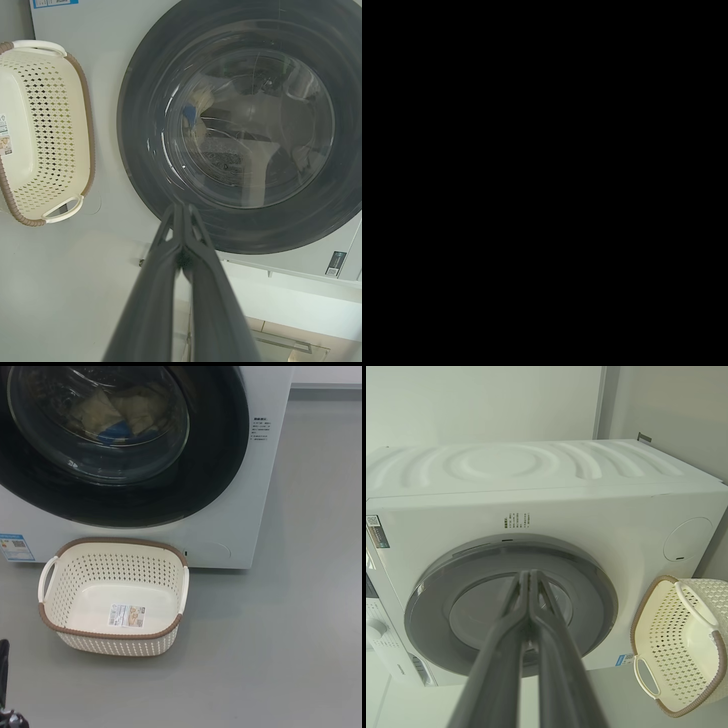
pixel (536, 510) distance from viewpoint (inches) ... 17
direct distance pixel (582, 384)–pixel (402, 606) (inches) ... 36
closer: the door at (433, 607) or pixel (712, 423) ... door at (433, 607)
